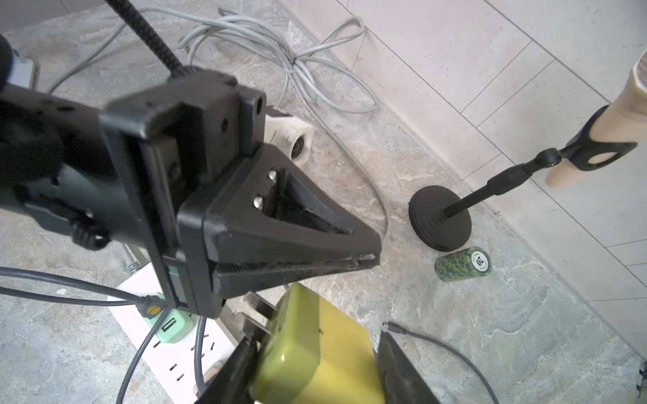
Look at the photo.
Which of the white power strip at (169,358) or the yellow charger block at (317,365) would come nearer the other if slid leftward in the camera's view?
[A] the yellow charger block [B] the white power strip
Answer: A
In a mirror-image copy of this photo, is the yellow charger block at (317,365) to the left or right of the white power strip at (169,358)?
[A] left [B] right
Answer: A
